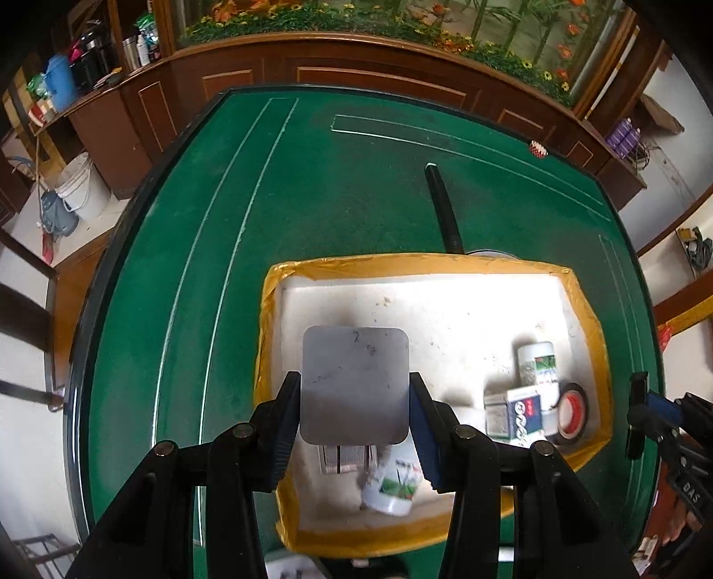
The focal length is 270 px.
In camera coordinates, pixel column 389, row 295 has a depth of 21.3 centimetres.
Of the two, pixel column 280, row 146 and pixel column 468, row 454, the one nearest the camera is pixel column 468, row 454.
Along the optical axis, pixel column 376, row 238 lies beyond pixel column 447, row 378 by 4.5 centimetres.
The camera is separated from pixel column 288, row 484 by 13.6 centimetres.
From the viewpoint of this photo, pixel column 450, row 291 is 22.0 centimetres away.
Going straight from pixel column 288, row 484 to pixel column 468, row 454 covers 12.2 centimetres.
